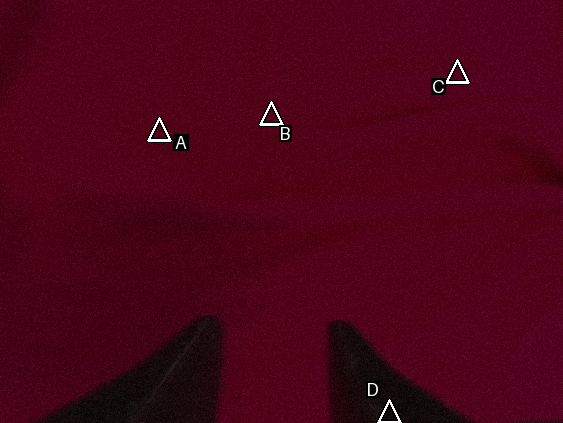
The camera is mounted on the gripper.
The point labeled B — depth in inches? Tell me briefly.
Depth: 10.7 in.
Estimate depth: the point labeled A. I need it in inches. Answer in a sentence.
That's 9.9 in.
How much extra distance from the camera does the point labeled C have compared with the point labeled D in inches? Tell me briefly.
8.9 in, approximately.
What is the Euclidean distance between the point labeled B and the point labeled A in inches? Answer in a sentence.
The distance is about 2.0 in.
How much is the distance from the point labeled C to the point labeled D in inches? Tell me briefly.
Roughly 10.2 in in a straight line.
